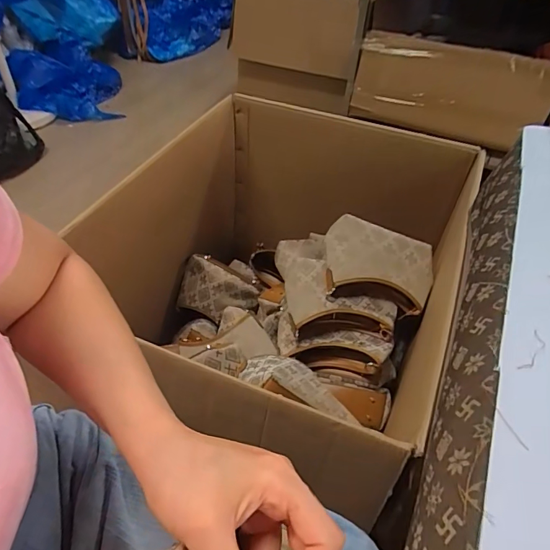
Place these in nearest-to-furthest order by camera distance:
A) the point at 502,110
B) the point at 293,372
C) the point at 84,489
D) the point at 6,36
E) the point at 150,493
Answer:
the point at 150,493, the point at 84,489, the point at 293,372, the point at 502,110, the point at 6,36

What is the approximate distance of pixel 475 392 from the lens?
0.35 m

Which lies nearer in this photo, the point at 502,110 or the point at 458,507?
the point at 458,507

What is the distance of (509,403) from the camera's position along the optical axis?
0.33m

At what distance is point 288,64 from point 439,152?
3.887 ft

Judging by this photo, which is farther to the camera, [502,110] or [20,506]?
[502,110]

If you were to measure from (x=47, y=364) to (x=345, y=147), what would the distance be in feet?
2.98

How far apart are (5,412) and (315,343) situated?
0.61 meters

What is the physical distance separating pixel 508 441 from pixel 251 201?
40.88 inches

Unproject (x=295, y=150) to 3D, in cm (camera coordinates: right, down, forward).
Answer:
(5.0, -31.8, 113.9)

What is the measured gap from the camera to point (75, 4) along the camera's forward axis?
2.35 m

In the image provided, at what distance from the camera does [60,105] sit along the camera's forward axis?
6.772ft

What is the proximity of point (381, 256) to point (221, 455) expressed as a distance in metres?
0.65

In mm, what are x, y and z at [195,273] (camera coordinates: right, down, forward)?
(-201, -4, 1078)

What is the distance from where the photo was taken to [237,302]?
3.496ft

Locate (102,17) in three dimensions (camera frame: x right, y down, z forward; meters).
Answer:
(-0.960, -1.425, 2.445)

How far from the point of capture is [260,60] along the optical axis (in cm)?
197.6

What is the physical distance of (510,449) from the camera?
0.990 ft

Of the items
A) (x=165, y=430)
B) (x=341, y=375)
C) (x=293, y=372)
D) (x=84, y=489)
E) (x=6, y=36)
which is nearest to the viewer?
(x=165, y=430)

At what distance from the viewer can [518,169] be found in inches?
22.81

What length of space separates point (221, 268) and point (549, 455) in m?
0.85

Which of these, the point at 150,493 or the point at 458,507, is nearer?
the point at 150,493

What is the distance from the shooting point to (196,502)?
215mm
